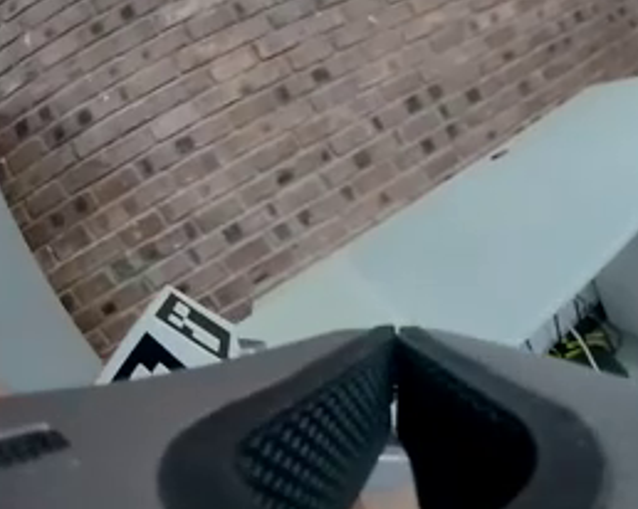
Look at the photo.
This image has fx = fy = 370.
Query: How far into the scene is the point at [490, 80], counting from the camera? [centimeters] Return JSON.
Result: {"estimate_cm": 89.0}
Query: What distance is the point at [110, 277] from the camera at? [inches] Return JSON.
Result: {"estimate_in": 35.9}
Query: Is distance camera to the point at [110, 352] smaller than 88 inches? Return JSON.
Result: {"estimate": true}
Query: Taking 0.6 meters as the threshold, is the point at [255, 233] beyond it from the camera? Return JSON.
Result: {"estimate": true}
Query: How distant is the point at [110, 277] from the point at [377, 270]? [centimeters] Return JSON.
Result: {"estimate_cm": 64.6}
